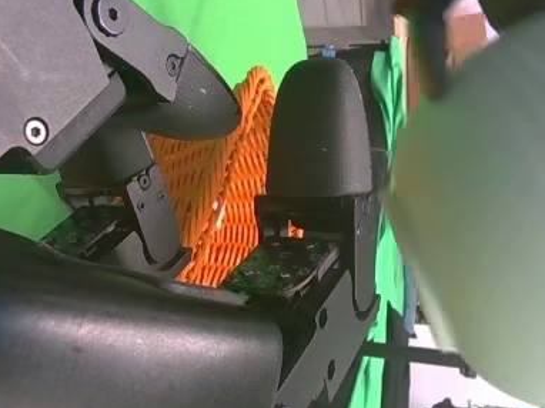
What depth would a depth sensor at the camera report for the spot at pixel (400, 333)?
Close to 48.6in.
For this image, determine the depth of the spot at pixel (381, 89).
Estimated at 46.5in.
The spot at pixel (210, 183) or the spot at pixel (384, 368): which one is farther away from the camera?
The spot at pixel (384, 368) is farther.
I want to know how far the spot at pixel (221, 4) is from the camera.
20.3in, roughly.
